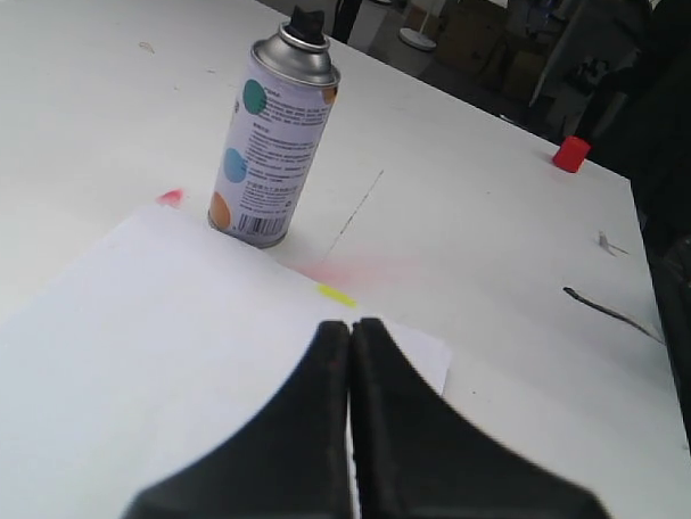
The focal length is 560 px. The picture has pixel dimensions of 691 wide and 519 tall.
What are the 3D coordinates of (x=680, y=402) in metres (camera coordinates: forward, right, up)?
(0.446, 0.260, -0.111)

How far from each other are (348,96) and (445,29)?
3336 millimetres

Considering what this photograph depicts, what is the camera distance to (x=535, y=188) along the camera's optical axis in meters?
0.65

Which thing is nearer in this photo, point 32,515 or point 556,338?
point 32,515

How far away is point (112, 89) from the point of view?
19.58 inches

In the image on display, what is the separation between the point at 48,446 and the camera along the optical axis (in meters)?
0.25

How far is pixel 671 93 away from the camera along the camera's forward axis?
1.53m

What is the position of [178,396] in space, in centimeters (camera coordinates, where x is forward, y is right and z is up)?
(28.7, -8.4, -6.9)

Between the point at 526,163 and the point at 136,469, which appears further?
the point at 526,163

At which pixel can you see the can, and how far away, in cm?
[270, 145], 35.0 cm

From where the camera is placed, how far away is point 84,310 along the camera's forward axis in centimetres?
30.7

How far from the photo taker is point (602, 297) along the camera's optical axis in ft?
1.70

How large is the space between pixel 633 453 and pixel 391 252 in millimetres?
217

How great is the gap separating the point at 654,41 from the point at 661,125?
0.36 metres

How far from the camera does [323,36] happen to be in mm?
343

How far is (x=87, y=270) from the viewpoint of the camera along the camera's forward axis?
328 millimetres

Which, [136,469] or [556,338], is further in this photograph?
[556,338]

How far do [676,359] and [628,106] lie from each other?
1480 millimetres

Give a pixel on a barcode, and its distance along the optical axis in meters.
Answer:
[254,224], 0.388 meters
